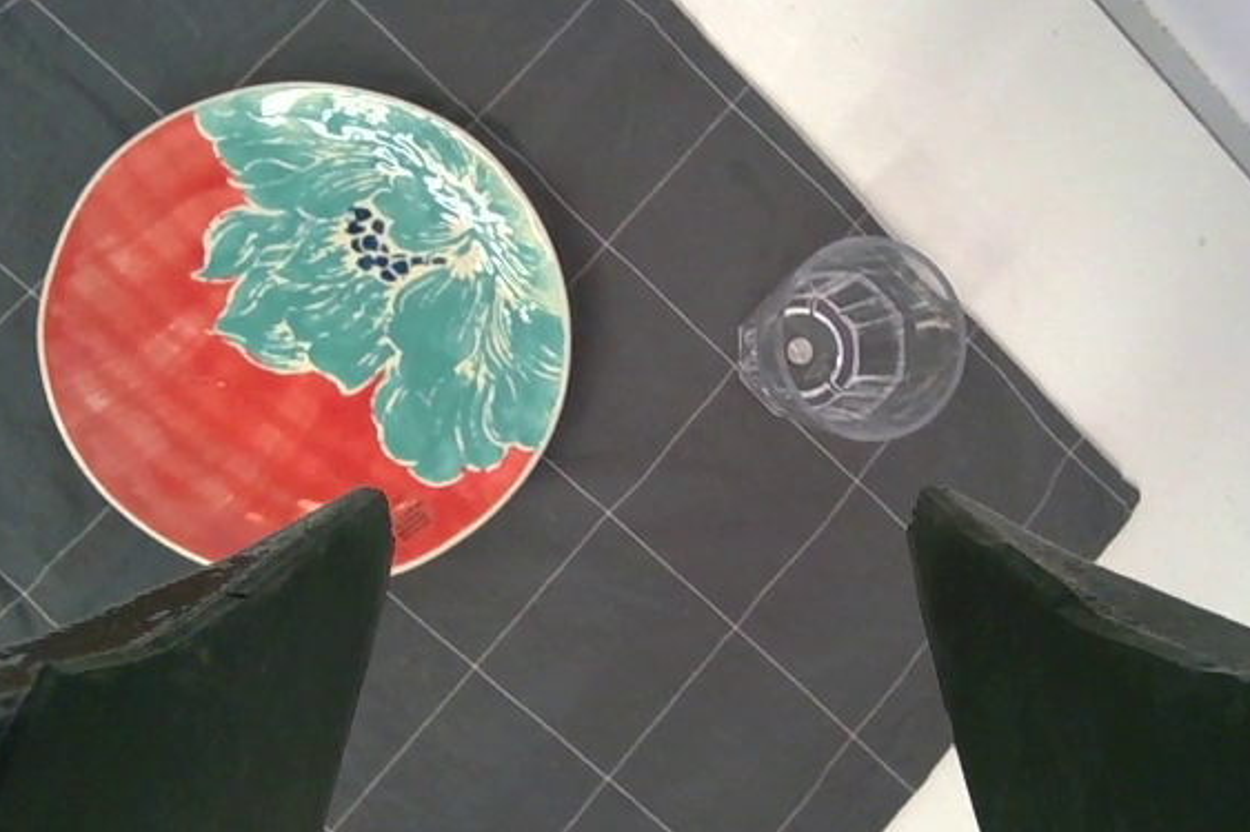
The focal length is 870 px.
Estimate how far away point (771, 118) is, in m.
0.440
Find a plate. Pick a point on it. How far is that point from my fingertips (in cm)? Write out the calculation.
Where the fingertips would meet: pixel (648, 503), depth ≈ 14.9 cm
Plate: pixel (305, 305), depth ≈ 38.9 cm
Ahead = object depth − fingertip depth = 38.9 − 14.9 = 24.0 cm
Right of the fingertips ≈ -15.8 cm
Down from the fingertips ≈ -6.2 cm
Total distance = √(ahead² + right² + down²) = √(24.0² + (-15.8)² + (-6.2)²) = 29.4 cm
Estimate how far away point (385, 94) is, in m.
0.379
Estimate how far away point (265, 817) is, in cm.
10.0
